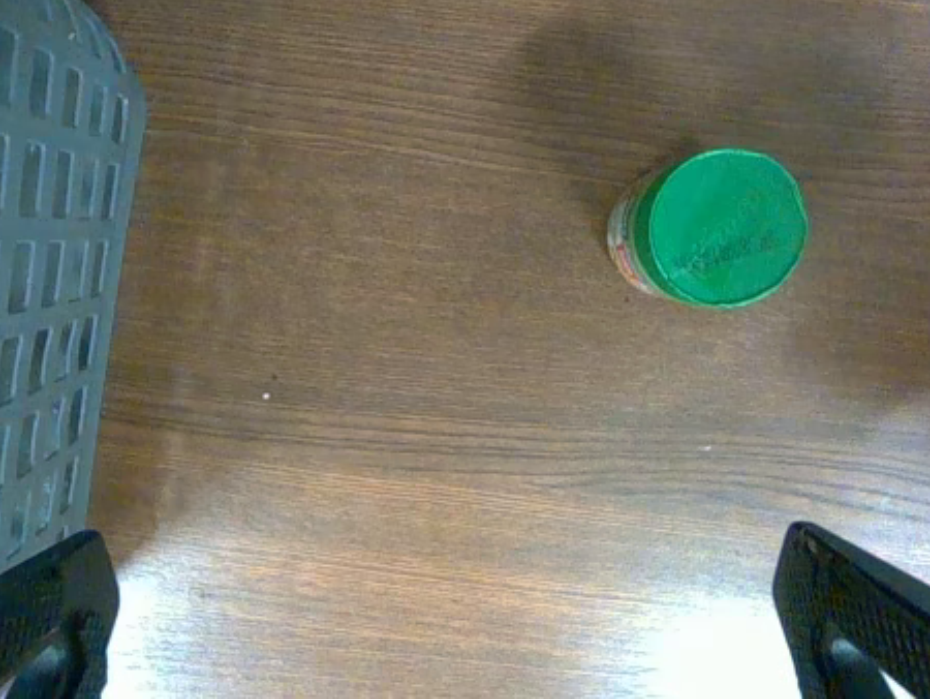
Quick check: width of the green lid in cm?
approx. 7.0 centimetres
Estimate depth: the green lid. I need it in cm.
approx. 27.7 centimetres
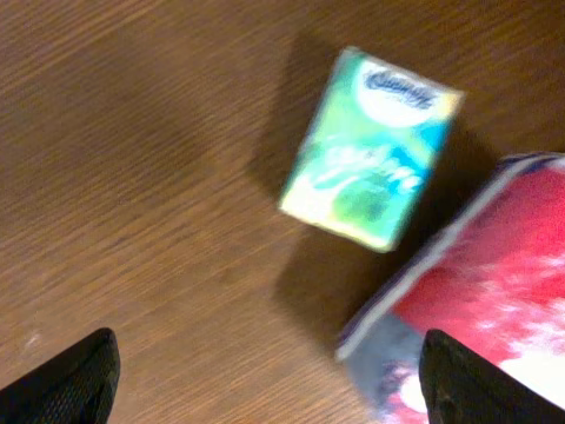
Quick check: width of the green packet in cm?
approx. 5.3 centimetres
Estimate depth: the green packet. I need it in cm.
approx. 15.9 centimetres
